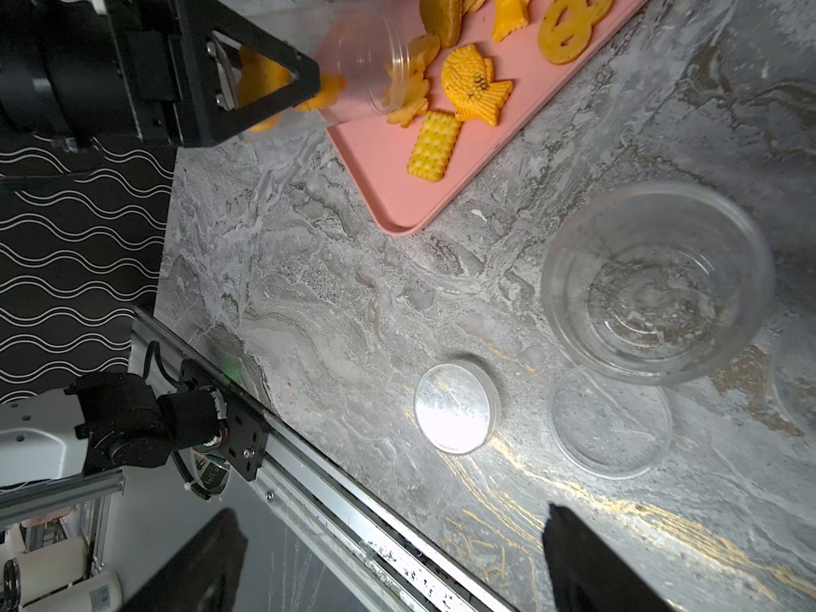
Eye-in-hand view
Prompt: how far are the fingertips from the pink tray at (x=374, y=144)? Tell me briefly.
Response: 311 mm, roughly.

Prompt: Along the approach direction, how far is the lid at (x=611, y=418) past the fingertips? Tell me briefly.
Response: Approx. 115 mm.

Prompt: Left or right: where is the lid at (x=611, y=418) relative to the jaws? Tell me briefly.
Response: Should be right.

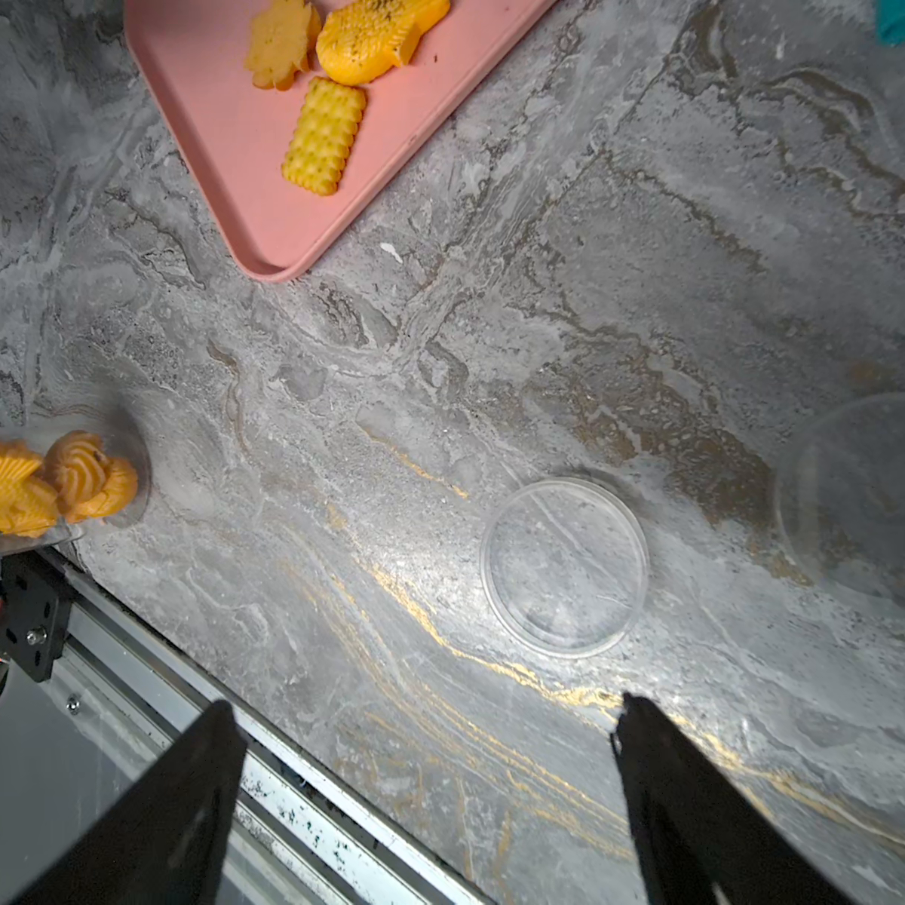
Prompt: how far are the fingertips from the pink tray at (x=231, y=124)? Tell me briefly.
Response: 307 mm, roughly.

